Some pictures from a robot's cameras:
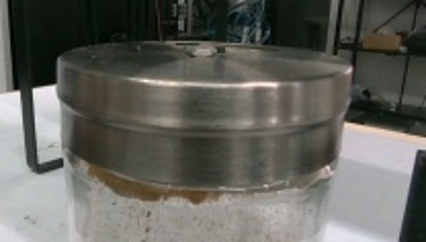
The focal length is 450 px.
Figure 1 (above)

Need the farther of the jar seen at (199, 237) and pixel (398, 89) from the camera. pixel (398, 89)
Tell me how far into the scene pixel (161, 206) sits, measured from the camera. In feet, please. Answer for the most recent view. 0.2
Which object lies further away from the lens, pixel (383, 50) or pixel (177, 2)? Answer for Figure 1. pixel (383, 50)
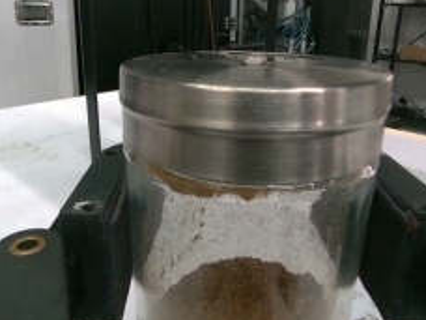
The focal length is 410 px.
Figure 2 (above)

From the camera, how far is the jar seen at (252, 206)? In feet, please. 0.2
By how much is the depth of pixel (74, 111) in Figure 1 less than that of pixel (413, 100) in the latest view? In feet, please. 9.7
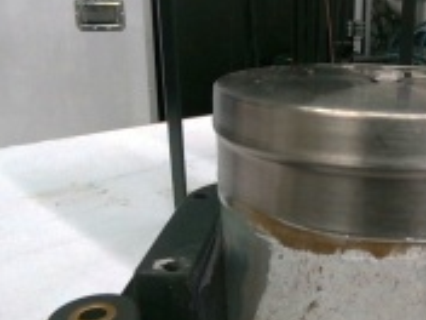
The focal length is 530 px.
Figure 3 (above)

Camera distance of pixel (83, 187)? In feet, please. 1.2
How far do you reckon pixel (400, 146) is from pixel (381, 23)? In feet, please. 8.8
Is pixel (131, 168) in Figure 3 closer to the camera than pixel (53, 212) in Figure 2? nope
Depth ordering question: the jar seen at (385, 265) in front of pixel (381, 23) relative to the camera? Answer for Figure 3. yep
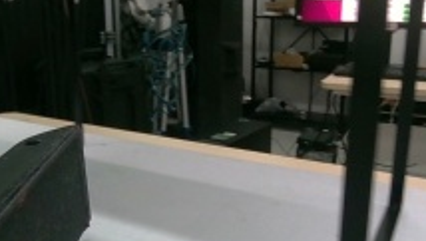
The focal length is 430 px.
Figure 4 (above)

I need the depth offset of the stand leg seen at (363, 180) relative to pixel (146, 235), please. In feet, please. -0.5
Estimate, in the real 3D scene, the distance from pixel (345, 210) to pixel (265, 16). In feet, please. 10.2
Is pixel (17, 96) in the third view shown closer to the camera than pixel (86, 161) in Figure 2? nope
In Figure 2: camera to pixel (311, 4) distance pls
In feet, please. 7.7
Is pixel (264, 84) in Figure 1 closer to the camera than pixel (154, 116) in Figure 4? yep
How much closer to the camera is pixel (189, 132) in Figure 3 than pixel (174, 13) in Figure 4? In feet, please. 6.8
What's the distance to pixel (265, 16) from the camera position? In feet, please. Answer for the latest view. 10.3
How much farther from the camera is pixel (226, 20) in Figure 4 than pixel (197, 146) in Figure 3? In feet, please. 6.7
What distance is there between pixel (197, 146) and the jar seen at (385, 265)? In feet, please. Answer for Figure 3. 1.3
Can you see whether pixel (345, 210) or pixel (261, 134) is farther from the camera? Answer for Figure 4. pixel (261, 134)
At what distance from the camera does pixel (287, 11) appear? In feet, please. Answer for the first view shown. 7.8
